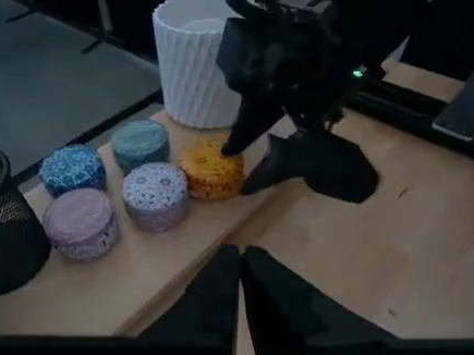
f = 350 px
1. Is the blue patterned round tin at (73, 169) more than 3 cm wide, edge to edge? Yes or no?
yes
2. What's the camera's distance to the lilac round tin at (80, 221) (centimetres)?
31.1 cm
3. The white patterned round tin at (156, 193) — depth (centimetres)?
32.8 cm
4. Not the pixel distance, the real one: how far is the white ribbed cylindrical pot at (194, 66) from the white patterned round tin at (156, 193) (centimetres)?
15.2 cm
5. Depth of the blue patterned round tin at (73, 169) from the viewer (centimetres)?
35.0 cm
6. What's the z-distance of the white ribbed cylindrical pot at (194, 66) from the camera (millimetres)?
380 mm
